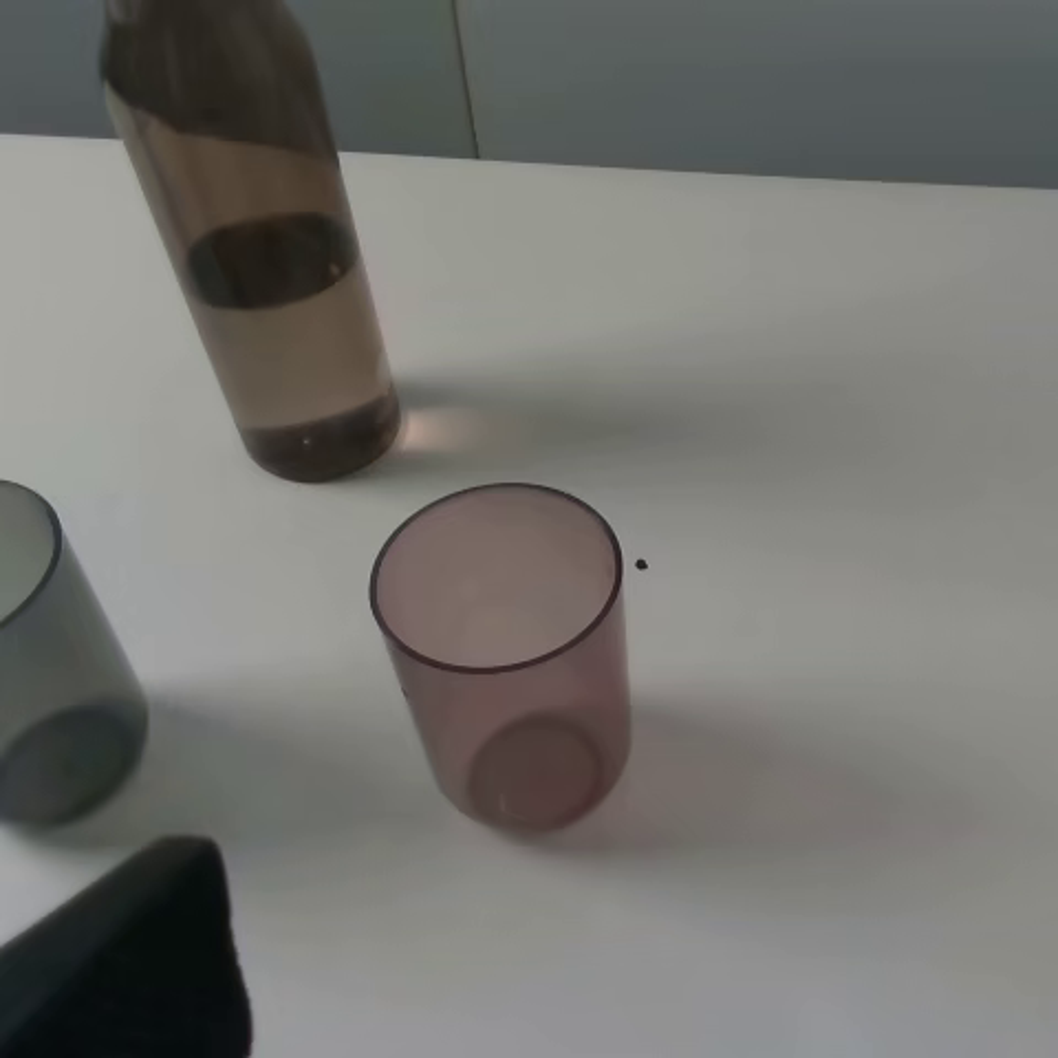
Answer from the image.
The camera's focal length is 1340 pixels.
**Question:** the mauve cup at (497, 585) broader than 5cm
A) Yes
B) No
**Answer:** A) Yes

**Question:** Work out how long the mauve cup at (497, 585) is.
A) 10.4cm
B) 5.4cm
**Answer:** A) 10.4cm

